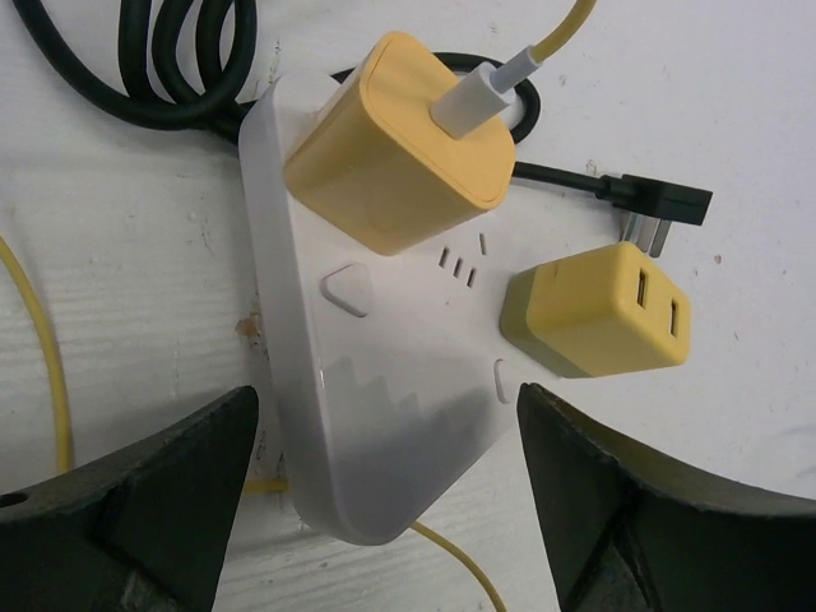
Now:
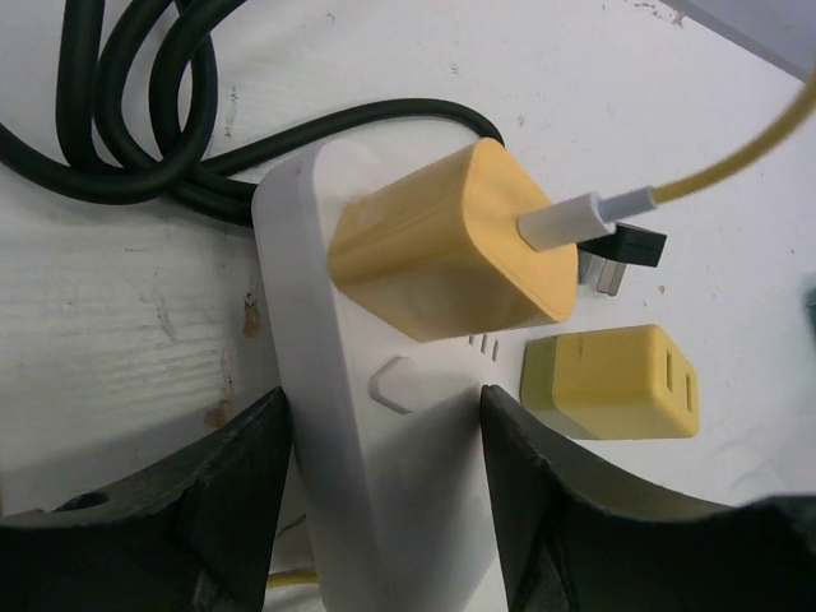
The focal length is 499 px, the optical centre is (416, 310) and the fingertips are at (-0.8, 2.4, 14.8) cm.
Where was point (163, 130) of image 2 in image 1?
[206, 70]
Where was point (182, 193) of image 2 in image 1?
[219, 124]
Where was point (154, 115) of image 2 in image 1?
[200, 56]
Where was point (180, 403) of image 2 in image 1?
[216, 308]
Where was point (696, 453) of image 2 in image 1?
[750, 432]
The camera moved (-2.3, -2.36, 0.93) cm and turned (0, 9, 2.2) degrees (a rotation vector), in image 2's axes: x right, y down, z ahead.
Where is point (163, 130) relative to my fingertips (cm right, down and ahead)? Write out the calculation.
In image 1: (206, 70)
Lens distortion: small
Without the rotation = (206, 70) rotated by (0, -9, -2.2) degrees = (96, 60)
Shift in y = 60 − 130 = -70 px
Pixels from centre = 60 − 310 = -250 px
Depth = (focal length × move down − pixels from centre × move ahead) ÷ shift = (499 × (-2.36) − (-250) × 0.93) ÷ (-70) = (-1177.64 − (-232.5)) ÷ (-70) = -945.14 ÷ (-70) = 13.5 cm
Right of the camera = (x − centre x) × depth ÷ focal length = (163 − 416) × 13.5 ÷ 499 = -6.8 cm
Down from the camera = (y − centre y) × depth ÷ focal length = (130 − 310) × 13.5 ÷ 499 = -4.9 cm
From the fingertips = (right, down, depth) − fingertips = (-6.8, -4.9, 13.5) − (-0.8, 2.4, 14.8) = (-6.0, -7.3, -1.3) cm
Would closing now pinch that exact spot? no
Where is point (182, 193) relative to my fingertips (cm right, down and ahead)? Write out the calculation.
In image 1: (219, 124)
Lens distortion: small
Without the rotation = (219, 124) rotated by (0, -9, -2.2) degrees = (114, 119)
Shift in y = 119 − 193 = -74 px
Pixels from centre = 119 − 310 = -191 px
Depth = (focal length × move down − pixels from centre × move ahead) ÷ shift = (499 × (-2.36) − (-191) × 0.93) ÷ (-74) = (-1177.64 − (-177.63)) ÷ (-74) = -1000.01 ÷ (-74) = 13.5 cm
Right of the camera = (x − centre x) × depth ÷ focal length = (182 − 416) × 13.5 ÷ 499 = -6.3 cm
Down from the camera = (y − centre y) × depth ÷ focal length = (193 − 310) × 13.5 ÷ 499 = -3.2 cm
From the fingertips = (right, down, depth) − fingertips = (-6.3, -3.2, 13.5) − (-0.8, 2.4, 14.8) = (-5.5, -5.6, -1.3) cm
Would closing now pinch that exact spot? no
